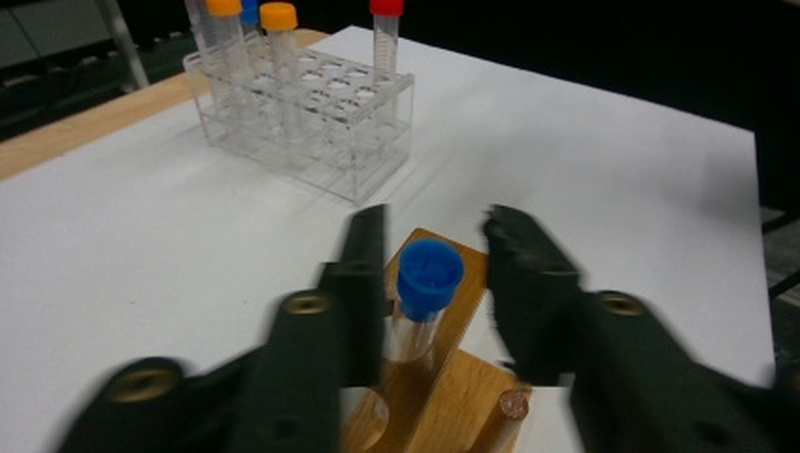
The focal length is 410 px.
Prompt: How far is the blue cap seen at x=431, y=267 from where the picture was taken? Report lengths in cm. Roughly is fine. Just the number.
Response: 9

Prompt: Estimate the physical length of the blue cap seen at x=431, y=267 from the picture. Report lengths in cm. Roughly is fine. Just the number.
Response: 2

